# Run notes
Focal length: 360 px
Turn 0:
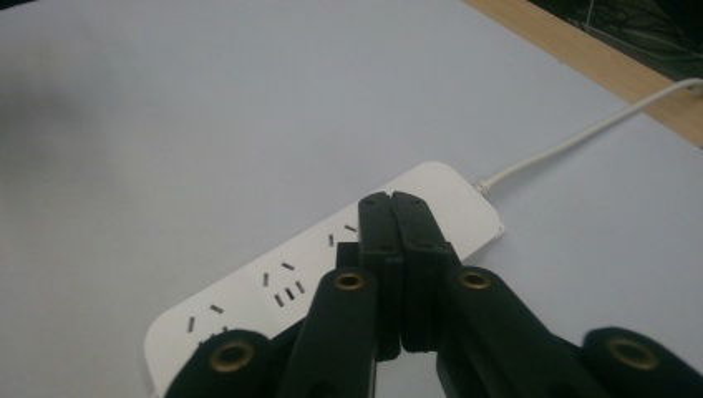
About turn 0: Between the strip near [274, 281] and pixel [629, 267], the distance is 23 cm.
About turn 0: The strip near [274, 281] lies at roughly 19 cm from the camera.
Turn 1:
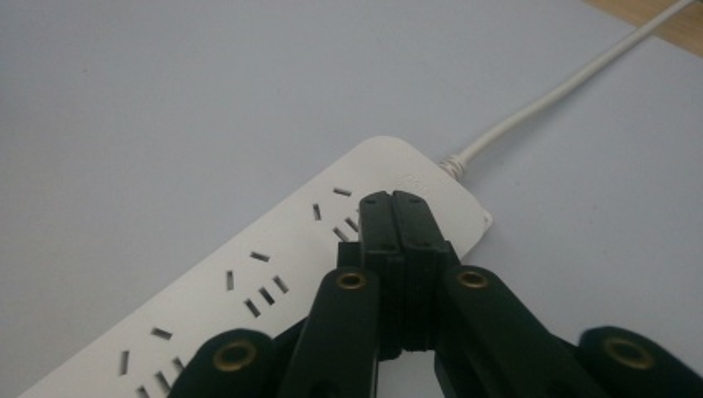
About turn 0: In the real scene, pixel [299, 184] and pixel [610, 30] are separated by 192 cm, point to point.
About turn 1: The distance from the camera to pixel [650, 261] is 17 cm.
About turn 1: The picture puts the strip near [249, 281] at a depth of 13 cm.
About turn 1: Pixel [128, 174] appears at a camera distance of 20 cm.
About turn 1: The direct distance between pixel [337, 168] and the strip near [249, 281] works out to 6 cm.
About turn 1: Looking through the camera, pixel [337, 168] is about 16 cm away.
